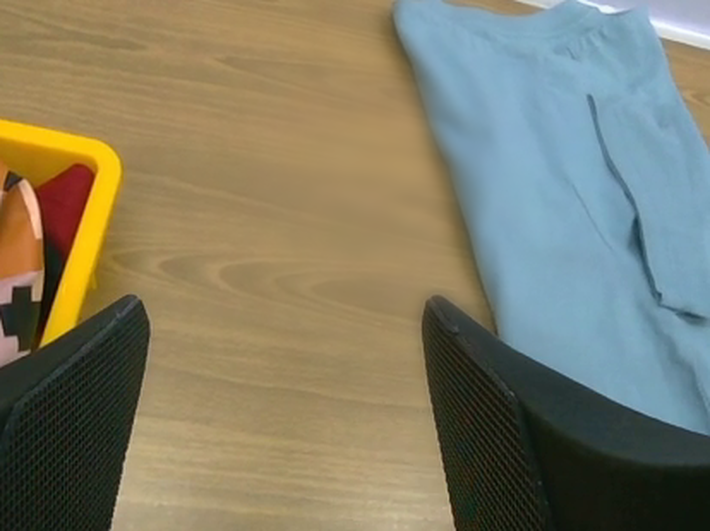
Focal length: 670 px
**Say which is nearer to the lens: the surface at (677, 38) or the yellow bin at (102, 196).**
yellow bin at (102, 196)

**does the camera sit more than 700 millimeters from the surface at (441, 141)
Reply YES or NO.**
NO

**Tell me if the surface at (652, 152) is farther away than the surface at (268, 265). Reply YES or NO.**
YES

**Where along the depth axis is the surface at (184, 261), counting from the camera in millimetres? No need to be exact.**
397

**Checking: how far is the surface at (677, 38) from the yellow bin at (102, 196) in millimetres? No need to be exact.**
554

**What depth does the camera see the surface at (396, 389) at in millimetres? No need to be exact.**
400

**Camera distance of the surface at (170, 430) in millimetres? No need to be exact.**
354

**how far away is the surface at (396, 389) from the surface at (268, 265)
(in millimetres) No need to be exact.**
107

